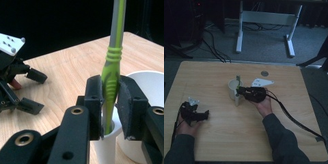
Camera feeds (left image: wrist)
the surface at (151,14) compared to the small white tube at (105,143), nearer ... small white tube at (105,143)
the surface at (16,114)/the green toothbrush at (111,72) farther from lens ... surface at (16,114)
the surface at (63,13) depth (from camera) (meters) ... 1.054
